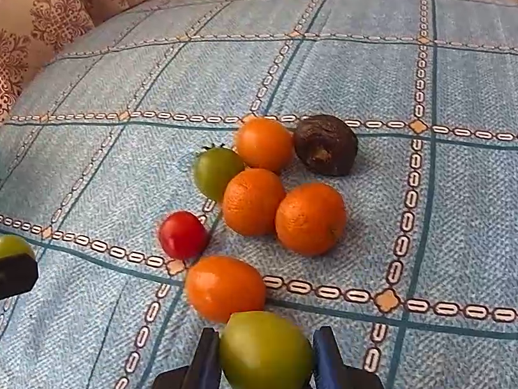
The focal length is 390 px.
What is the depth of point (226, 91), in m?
0.321
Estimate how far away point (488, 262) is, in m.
0.189
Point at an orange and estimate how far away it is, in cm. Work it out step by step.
Location: (222, 285)
Edge pixels: (187, 298), (259, 273)
Size in pixels = sqrt((259 - 187)^2 + (298 - 273)^2) = 76 px
Real size ≈ 3.9 cm
Depth = focal length * real size / size in pixels = 390 * 3.9 / 76 = 20.0 cm
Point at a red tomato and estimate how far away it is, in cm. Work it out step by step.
Location: (180, 234)
Edge pixels: (165, 252), (198, 219)
Size in pixels = sqrt((198 - 165)^2 + (252 - 219)^2) = 47 px
Real size ≈ 2.8 cm
Depth = focal length * real size / size in pixels = 390 * 2.8 / 47 = 23.2 cm
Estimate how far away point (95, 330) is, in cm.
22.5
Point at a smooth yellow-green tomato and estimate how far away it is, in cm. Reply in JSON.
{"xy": [265, 354], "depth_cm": 10.5}
